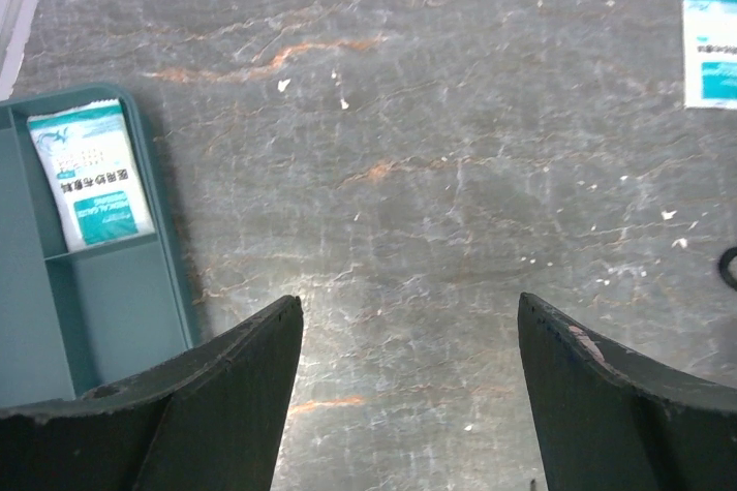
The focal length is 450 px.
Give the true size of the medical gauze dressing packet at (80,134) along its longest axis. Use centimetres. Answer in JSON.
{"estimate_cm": 9.5}
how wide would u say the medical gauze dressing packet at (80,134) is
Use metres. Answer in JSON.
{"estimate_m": 0.057}
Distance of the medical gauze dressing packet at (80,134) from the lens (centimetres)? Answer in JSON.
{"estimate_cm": 30.7}
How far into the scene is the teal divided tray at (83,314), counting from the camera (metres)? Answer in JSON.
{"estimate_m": 0.307}
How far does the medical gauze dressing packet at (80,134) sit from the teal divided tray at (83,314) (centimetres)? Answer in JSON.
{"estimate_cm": 12.5}
